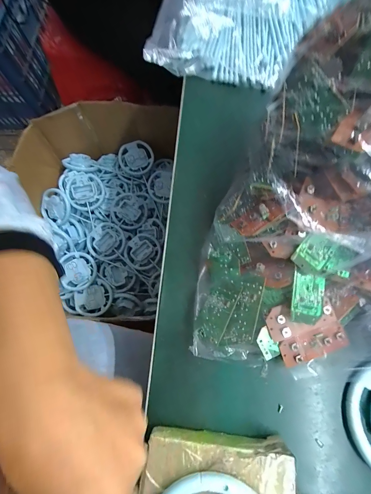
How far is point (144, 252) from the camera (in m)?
0.682
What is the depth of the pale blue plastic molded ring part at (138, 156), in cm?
75.2
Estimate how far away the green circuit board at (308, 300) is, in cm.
21.7
